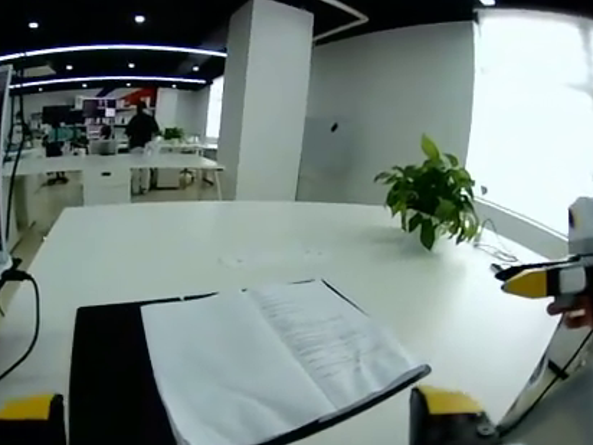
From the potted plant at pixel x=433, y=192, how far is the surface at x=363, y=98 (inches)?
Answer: 108.4 in
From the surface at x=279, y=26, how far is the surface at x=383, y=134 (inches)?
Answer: 62.4 in
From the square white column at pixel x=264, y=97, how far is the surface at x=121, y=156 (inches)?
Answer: 64.1 in
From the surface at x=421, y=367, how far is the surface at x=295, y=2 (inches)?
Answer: 143.8 in
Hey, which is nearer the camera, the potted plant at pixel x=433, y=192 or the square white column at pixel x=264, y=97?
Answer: The potted plant
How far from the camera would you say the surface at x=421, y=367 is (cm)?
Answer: 39.7 cm
